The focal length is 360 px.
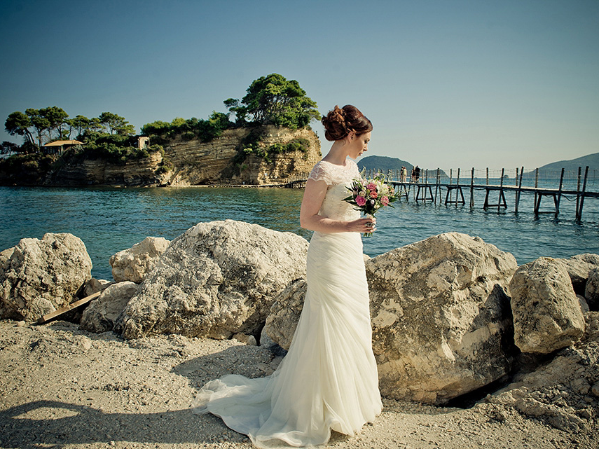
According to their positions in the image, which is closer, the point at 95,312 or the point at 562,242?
the point at 95,312

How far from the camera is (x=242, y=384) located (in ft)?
12.0

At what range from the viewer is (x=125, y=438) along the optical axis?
287cm

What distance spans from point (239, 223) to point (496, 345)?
148 inches

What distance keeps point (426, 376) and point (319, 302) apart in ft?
4.76

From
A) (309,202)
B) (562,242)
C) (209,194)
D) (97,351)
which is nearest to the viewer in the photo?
(309,202)

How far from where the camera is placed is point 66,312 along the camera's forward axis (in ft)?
19.7

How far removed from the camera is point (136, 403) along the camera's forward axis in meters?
3.35

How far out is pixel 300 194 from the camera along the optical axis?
51648 mm

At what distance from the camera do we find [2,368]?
398cm

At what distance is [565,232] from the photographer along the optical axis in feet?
75.6

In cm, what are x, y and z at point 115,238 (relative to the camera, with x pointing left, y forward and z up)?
(986, 1971, -75)

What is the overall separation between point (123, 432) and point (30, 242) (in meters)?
4.72

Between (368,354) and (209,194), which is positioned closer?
(368,354)

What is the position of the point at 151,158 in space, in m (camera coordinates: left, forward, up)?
(25.72, 63.88, 11.49)

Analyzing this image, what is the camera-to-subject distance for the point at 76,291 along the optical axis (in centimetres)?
640

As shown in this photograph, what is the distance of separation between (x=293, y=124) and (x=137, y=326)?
208ft

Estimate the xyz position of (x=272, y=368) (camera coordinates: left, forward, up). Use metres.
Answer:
(0.31, 4.22, -1.67)

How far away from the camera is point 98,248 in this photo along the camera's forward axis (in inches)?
679

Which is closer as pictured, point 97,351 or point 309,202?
point 309,202

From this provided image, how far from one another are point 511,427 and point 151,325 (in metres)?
4.12

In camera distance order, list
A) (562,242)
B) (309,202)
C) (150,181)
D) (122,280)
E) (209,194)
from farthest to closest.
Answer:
1. (150,181)
2. (209,194)
3. (562,242)
4. (122,280)
5. (309,202)

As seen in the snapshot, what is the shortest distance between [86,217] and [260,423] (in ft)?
97.8
